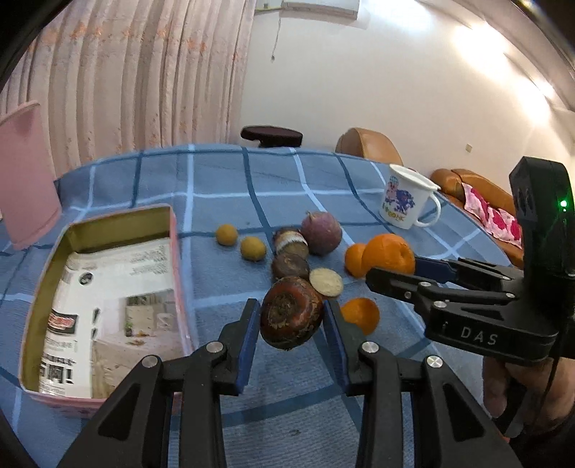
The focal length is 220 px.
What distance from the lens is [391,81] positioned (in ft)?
5.710

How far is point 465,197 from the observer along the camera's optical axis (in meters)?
1.771

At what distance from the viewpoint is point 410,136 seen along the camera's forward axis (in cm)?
208.1

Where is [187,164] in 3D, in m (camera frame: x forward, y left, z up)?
(0.346, 0.183, 0.150)

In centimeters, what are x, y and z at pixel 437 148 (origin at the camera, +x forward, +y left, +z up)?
(206.6, -182.6, 123.3)

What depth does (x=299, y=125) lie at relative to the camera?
2.265 meters

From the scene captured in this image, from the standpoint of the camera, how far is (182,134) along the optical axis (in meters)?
1.389

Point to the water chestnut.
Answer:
(291,316)

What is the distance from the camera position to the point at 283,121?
2250mm

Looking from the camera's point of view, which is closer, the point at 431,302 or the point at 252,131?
the point at 431,302

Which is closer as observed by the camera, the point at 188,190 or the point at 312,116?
the point at 188,190

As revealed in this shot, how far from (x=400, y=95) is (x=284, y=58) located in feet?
4.460

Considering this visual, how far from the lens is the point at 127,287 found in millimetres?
173

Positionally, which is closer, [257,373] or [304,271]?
[257,373]

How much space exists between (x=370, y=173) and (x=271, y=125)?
7.356 feet

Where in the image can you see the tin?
(50,273)

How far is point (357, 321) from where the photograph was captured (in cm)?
16.6

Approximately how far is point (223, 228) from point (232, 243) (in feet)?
0.068

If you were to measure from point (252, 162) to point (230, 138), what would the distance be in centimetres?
215.8
